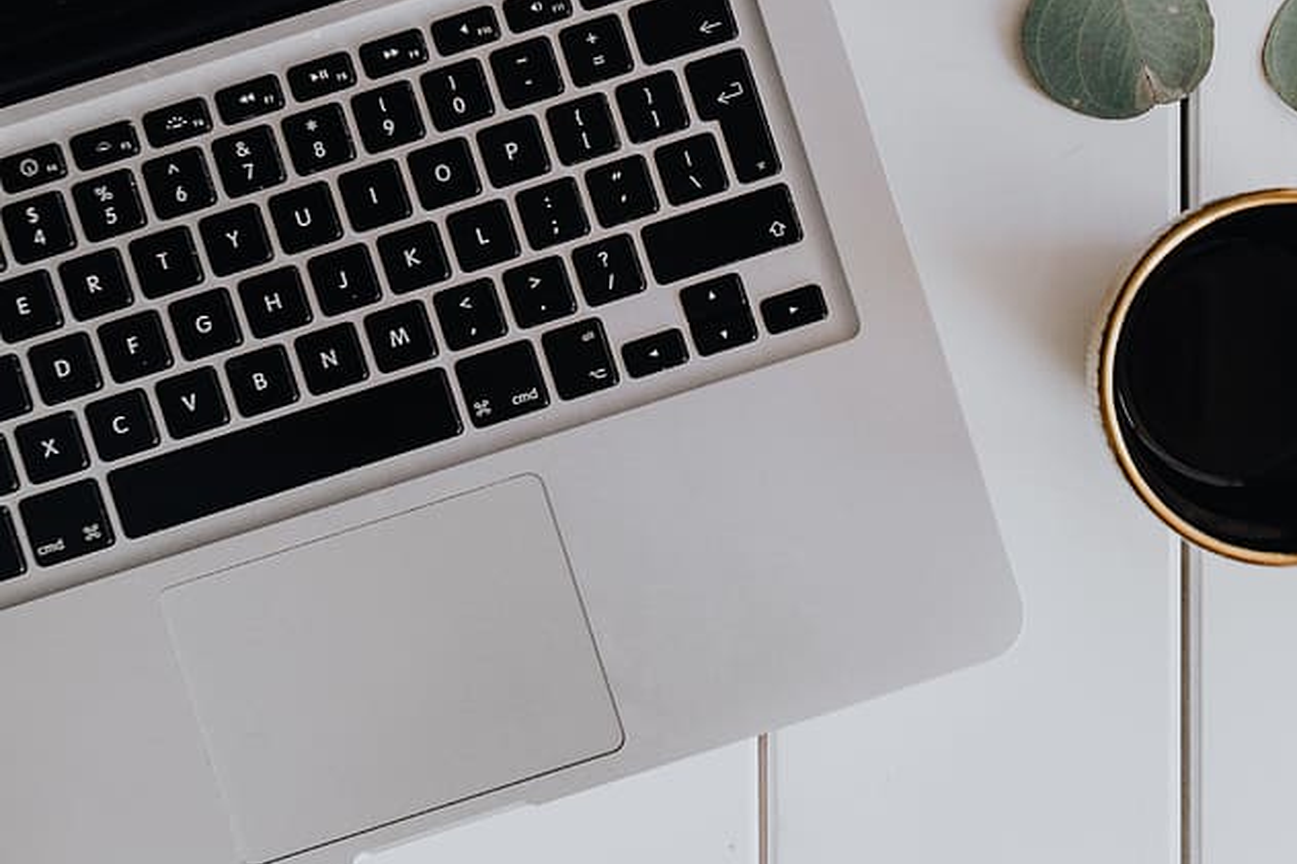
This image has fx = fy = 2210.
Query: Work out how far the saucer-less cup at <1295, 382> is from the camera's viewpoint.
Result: 59.9 centimeters
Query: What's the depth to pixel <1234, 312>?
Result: 59.8 centimeters
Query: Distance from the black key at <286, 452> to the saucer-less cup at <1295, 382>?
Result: 26.5 centimeters
